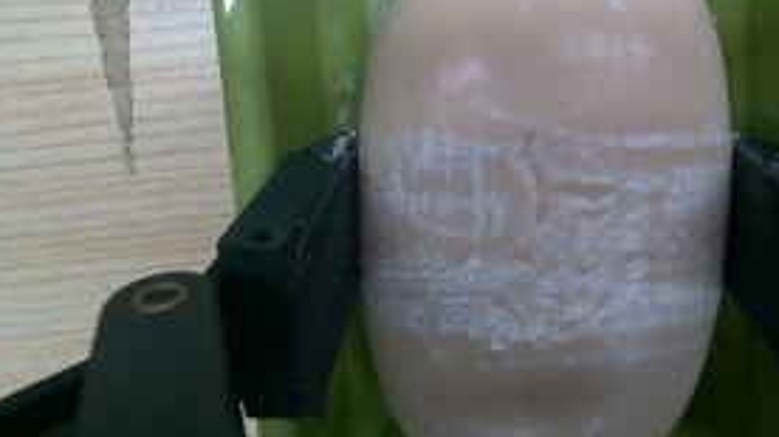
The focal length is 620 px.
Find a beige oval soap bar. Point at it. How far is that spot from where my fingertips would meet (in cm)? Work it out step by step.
Where the fingertips would meet: pixel (534, 180), depth ≈ 11.2 cm
Beige oval soap bar: pixel (543, 133), depth ≈ 7.3 cm
Ahead = object depth - fingertip depth = 7.3 - 11.2 = -3.9 cm
Right of the fingertips ≈ -0.2 cm
Down from the fingertips ≈ -0.6 cm
Distance = √(ahead² + right² + down²) = √((-3.9)² + (-0.2)² + (-0.6)²) = 4.0 cm
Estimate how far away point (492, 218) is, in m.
0.074
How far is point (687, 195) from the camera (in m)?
0.076
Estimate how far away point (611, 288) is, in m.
0.076
